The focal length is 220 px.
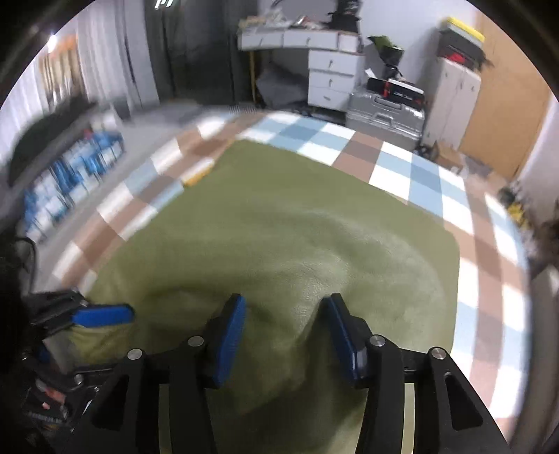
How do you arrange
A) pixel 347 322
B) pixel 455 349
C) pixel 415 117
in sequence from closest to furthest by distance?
1. pixel 347 322
2. pixel 455 349
3. pixel 415 117

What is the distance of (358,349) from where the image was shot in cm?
7.2

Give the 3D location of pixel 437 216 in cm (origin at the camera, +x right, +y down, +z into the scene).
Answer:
(22.6, -3.6, 26.1)

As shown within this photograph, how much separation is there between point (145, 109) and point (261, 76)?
1.936 m

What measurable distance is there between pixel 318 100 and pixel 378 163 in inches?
52.12

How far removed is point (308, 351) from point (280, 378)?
0.077 ft

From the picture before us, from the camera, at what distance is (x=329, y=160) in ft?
1.083

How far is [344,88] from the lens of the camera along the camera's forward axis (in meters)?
1.150

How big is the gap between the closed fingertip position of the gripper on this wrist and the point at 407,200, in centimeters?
25.2

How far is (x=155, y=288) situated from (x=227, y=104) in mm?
2140

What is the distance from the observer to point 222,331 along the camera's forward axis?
0.082 meters

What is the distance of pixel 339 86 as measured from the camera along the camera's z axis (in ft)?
3.780

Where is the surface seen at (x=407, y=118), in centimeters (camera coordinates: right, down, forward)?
(68.6, -68.7, 91.9)

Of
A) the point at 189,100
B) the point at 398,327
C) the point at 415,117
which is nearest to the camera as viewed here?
the point at 398,327

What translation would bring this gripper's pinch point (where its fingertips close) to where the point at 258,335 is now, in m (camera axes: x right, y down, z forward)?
(-0.017, 0.021, -0.007)

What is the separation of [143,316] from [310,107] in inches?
67.41

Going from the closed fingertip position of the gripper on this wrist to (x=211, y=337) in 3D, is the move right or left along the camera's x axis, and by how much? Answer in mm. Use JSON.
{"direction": "left", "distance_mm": 31}

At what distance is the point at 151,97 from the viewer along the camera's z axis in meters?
2.030

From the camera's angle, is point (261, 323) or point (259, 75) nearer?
point (261, 323)

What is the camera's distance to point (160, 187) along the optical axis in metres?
0.285

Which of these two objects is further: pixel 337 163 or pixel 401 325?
pixel 337 163

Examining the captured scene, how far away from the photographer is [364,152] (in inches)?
13.95

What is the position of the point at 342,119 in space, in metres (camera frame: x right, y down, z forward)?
(0.414, -0.885, 1.346)

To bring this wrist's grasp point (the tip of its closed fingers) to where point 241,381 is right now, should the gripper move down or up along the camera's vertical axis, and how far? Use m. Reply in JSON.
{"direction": "down", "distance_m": 0.046}

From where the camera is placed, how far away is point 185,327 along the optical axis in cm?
12.4

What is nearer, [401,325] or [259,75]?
[401,325]

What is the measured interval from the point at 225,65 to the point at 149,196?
1.886 metres
